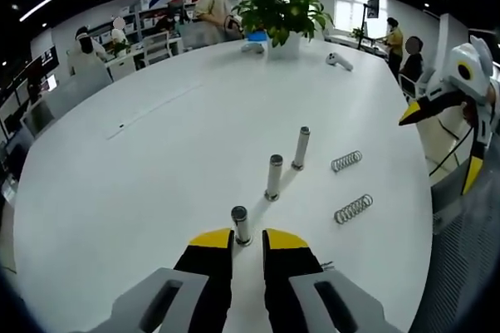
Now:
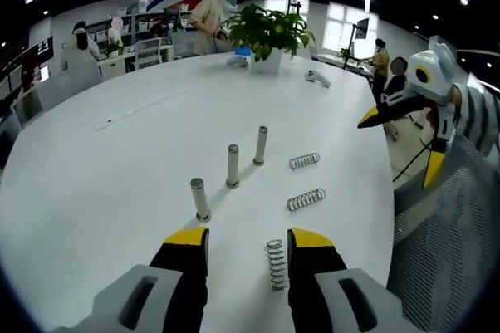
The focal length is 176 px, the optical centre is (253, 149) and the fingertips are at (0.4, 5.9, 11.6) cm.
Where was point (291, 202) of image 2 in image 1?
[339, 213]
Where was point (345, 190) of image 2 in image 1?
[389, 193]
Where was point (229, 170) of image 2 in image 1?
[270, 182]
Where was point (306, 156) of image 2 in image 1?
[347, 155]
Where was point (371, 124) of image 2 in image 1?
[413, 121]
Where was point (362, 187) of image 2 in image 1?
[404, 188]
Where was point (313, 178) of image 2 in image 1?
[357, 182]
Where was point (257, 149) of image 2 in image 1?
[297, 153]
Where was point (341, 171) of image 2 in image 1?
[383, 170]
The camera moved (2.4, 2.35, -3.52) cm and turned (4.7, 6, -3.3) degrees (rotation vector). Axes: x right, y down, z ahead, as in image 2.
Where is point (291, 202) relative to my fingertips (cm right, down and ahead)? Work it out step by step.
In image 1: (339, 213)
Lens distortion: too large to triangulate
Estimated depth ≈ 20.0 cm
Right of the camera ≈ 4.6 cm
Down from the camera ≈ 6.3 cm
Offset = (right, down, depth) - fingertips = (4.6, 6.3, 20.0) - (0.4, 5.9, 11.6) = (4.2, 0.4, 8.4) cm
If I closed now, would that point be between the fingertips? no
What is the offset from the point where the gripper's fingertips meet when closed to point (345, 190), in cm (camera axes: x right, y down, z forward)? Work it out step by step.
In image 1: (389, 193)
Lens distortion: too large to triangulate
Estimated depth ≈ 22.7 cm
Right of the camera ≈ 13.6 cm
Down from the camera ≈ 6.0 cm
Offset = (right, down, depth) - fingertips = (13.6, 6.0, 22.7) - (0.4, 5.9, 11.6) = (13.2, 0.1, 11.1) cm
If I closed now, would that point be between the fingertips? no
